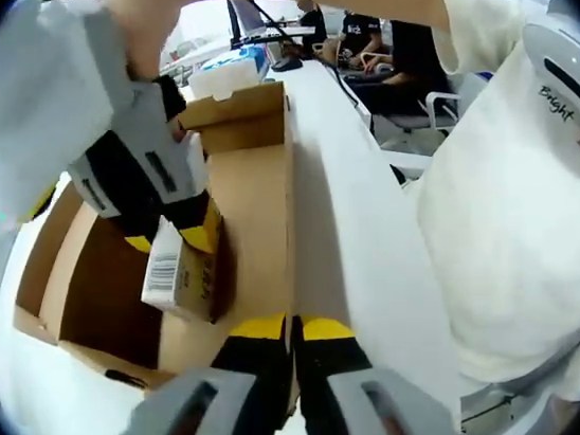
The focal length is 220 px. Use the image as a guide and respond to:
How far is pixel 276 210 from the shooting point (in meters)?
0.223

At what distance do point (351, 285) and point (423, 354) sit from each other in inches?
3.40

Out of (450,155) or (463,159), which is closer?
(463,159)

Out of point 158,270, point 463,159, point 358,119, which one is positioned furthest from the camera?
point 358,119

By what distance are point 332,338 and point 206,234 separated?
0.098 metres

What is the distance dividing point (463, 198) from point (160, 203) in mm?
266

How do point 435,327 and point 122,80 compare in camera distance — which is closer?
point 122,80

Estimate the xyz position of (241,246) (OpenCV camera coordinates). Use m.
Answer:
(-0.045, 0.026, 0.203)

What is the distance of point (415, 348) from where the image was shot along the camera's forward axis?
0.130m

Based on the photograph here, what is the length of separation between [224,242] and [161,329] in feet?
0.346

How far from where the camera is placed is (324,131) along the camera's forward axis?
1.020 feet

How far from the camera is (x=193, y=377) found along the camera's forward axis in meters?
0.050

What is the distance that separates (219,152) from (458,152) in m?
0.318

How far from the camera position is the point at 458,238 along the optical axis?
0.568 ft

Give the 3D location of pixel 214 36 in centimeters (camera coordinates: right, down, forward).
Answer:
(-106.3, -257.7, 225.6)

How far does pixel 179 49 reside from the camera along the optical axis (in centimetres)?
238.4

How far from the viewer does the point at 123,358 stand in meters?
0.120

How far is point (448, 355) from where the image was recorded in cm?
11.8

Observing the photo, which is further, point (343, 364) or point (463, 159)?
point (463, 159)

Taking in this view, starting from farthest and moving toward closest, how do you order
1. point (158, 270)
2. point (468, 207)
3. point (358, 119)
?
point (358, 119), point (468, 207), point (158, 270)

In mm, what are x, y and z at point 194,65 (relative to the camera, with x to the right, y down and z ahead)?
(-882, -1417, 1575)

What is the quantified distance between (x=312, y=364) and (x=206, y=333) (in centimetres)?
12.8

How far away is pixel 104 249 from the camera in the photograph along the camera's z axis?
13.3cm
